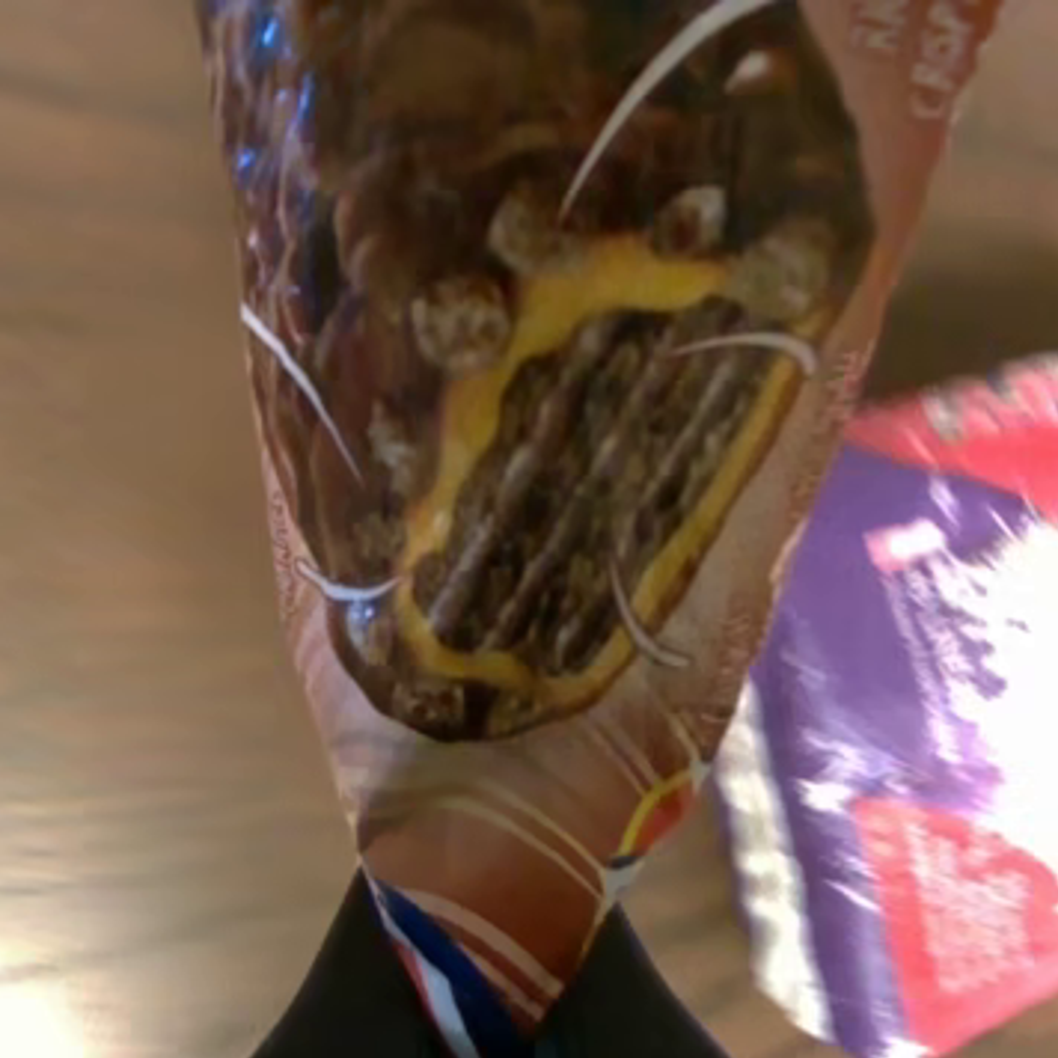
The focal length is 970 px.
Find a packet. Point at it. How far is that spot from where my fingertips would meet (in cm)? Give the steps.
Where the fingertips would meet: pixel (452, 885), depth ~ 9.5 cm
Packet: pixel (1008, 783), depth ~ 19.1 cm
Forward = object depth - fingertip depth = 19.1 - 9.5 = 9.6 cm
Right of the fingertips ~ 11.1 cm
Down from the fingertips ~ 1.5 cm
Total distance = sqrt(forward**2 + right**2 + down**2) = sqrt(9.6**2 + 11.1**2 + 1.5**2) = 14.8 cm
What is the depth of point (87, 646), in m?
0.209
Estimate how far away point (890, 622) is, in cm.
19.0
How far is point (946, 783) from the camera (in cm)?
18.9
